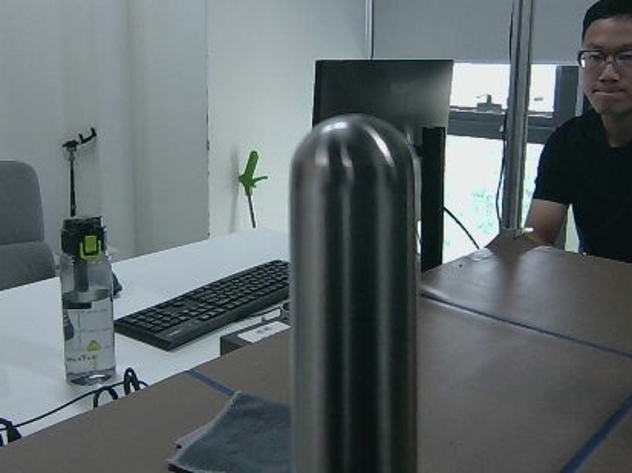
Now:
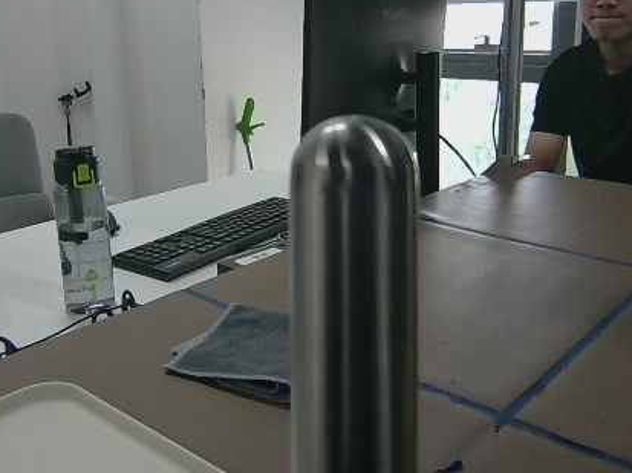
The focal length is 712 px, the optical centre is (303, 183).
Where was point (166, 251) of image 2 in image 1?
[167, 318]
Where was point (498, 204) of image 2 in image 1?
[501, 282]
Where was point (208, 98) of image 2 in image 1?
[213, 150]
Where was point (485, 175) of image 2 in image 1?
[488, 248]
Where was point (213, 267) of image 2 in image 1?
[215, 339]
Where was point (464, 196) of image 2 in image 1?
[467, 272]
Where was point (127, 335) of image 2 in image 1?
[130, 423]
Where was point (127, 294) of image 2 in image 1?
[130, 372]
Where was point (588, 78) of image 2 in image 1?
[590, 149]
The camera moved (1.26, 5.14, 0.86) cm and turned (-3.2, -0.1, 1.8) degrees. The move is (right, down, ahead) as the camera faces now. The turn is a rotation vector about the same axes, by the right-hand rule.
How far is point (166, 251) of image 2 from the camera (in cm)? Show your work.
Match in image 1: (167, 318)
Lens distortion: small
With the camera's turn undone = (167, 318) rotated by (3.2, 0.1, -1.8) degrees = (173, 281)
Parallax in y = 281 − 251 = 30 px
Pixels from centre = 281 − 183 = 98 px
Depth = (focal length × move down − pixels from centre × move ahead) / parallax = (712 × 5.14 − 98 × 0.86) / 30 = (3659.68 − 84.28) / 30 = 3575.4 / 30 = 119.2 cm
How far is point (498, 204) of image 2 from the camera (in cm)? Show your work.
Match in image 1: (501, 282)
Lens distortion: small
With the camera's turn undone = (501, 282) rotated by (3.2, 0.1, -1.8) degrees = (504, 236)
Parallax in y = 236 − 204 = 32 px
Pixels from centre = 236 − 183 = 53 px
Depth = (focal length × move down − pixels from centre × move ahead) / parallax = (712 × 5.14 − 53 × 0.86) / 32 = (3659.68 − 45.58) / 32 = 3614.1 / 32 = 112.9 cm
